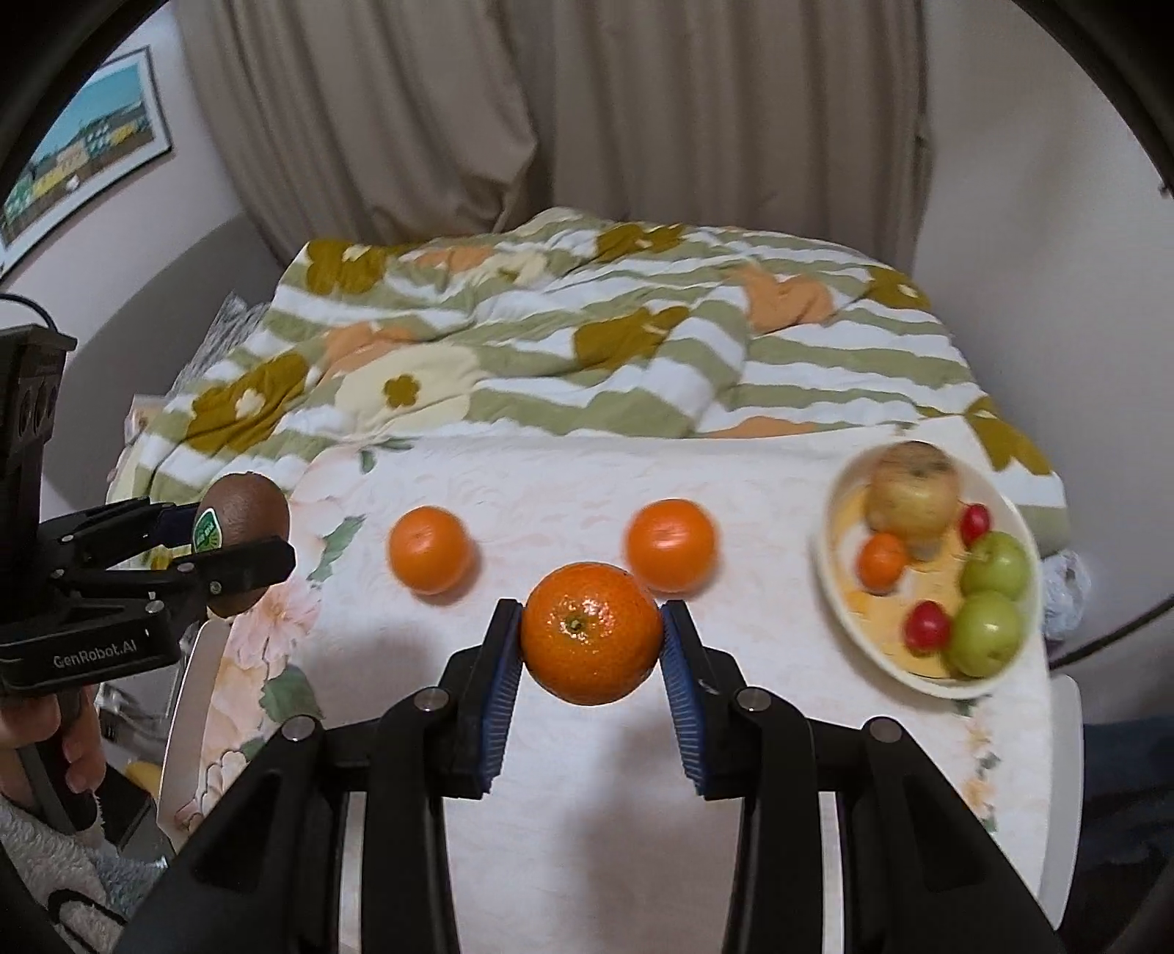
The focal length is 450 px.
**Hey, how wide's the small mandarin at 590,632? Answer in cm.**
3.5

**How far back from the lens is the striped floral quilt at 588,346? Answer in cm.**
70.0

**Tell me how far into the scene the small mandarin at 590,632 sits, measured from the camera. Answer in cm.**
10.3

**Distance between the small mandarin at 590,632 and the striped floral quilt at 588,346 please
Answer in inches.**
26.0

